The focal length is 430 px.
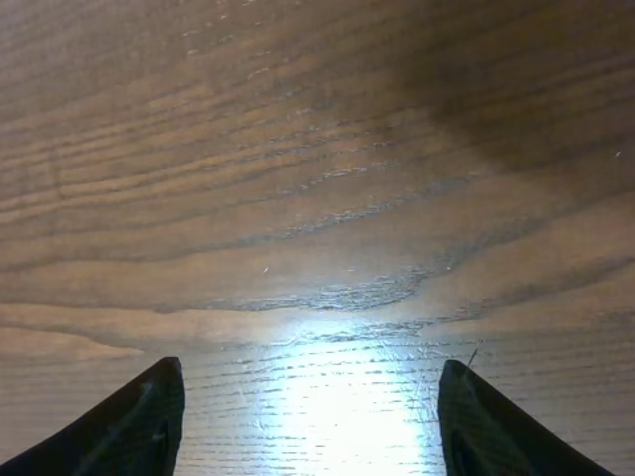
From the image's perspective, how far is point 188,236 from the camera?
19.9cm

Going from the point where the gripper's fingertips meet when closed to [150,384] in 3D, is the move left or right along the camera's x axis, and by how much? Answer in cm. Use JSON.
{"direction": "left", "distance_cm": 3.1}

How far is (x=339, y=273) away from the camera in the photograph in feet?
0.598

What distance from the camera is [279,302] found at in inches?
7.55

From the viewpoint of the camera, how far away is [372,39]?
0.164 meters

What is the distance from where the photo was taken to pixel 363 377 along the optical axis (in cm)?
18.6

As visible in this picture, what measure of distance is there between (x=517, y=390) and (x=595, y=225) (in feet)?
0.230

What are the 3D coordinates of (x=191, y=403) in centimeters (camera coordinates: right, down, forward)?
(-6.3, 8.3, 21.3)

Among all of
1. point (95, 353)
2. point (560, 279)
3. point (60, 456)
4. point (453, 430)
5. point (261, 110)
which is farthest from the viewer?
point (95, 353)

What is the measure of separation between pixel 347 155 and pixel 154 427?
123 mm

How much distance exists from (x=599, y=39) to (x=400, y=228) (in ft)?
0.307

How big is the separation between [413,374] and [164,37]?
18.1 centimetres

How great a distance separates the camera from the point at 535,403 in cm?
16.9

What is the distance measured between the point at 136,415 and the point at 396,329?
0.403ft

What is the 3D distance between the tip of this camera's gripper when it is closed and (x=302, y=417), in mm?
113

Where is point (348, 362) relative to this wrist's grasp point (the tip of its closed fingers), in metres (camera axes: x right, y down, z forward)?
(0.015, 0.020, 0.092)

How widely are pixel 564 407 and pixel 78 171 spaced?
24.0 centimetres

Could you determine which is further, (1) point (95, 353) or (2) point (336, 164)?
(1) point (95, 353)

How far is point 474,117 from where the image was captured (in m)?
0.160

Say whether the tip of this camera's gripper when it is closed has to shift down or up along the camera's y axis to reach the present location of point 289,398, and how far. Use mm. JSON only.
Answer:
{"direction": "down", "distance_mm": 40}

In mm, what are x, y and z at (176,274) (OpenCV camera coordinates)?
(-67, 17, 204)

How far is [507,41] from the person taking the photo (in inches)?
6.02

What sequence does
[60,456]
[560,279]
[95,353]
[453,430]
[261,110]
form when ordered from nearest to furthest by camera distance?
[60,456] → [453,430] → [560,279] → [261,110] → [95,353]

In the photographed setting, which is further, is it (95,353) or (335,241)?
(95,353)

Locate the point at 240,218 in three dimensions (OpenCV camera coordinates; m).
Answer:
(-0.034, -0.009, 0.191)

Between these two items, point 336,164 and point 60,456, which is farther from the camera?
point 336,164

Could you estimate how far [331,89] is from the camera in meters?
0.171
